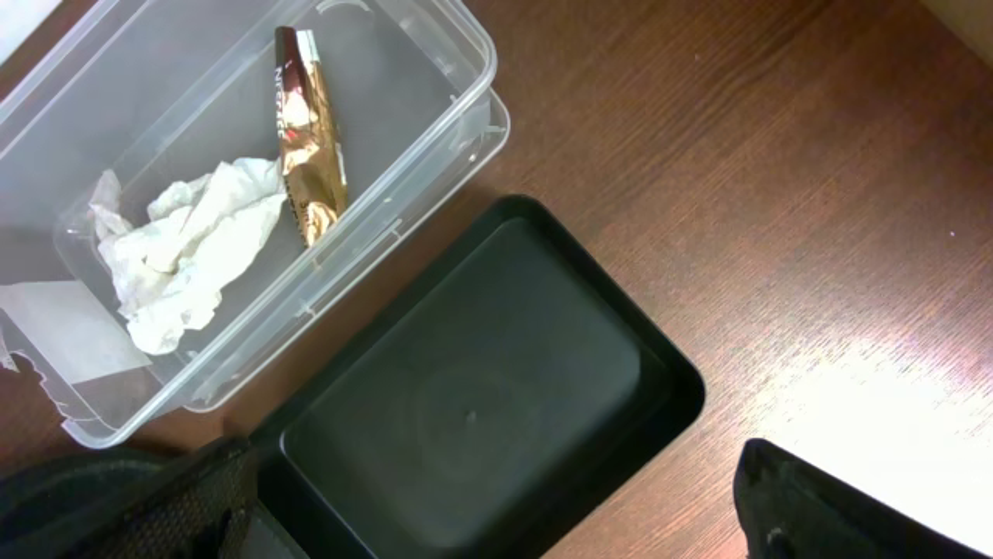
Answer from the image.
If the goal is clearance from the gold-brown wrapper, is the correct sideways move for the gripper right or left?
Right.
What lateral direction should the gripper take to approach the black tray at pixel (508, 393)?
Right.
To reach the gold-brown wrapper, which vertical direction in the picture must the black tray at pixel (508, 393) travel?
Up.
